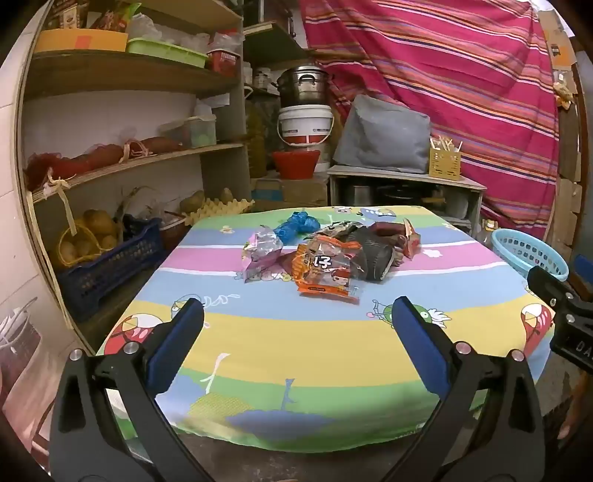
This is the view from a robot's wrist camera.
<question>Of the two, the bench seen at 315,352 and the spot at 329,43, which one is farther back?
A. the spot at 329,43
B. the bench seen at 315,352</question>
<answer>A.</answer>
<question>Need depth of the spot at 334,127 from the camera.
A. 168 cm
B. 119 cm</question>
<answer>B.</answer>
<question>Work out whether the spot at 330,402 or the spot at 470,111 is the more distant one.
A. the spot at 330,402
B. the spot at 470,111</question>
<answer>B.</answer>
<question>Tell me the distance from the viewpoint to the spot at 182,98.
A. 142 cm
B. 80 cm
C. 254 cm</question>
<answer>B.</answer>
<question>Give me the range from the camera to the spot at 469,331.
A. 12 cm
B. 37 cm
C. 21 cm</question>
<answer>C.</answer>
<question>camera to the spot at 428,383 distance pls
A. 13 cm
B. 6 cm</question>
<answer>B.</answer>
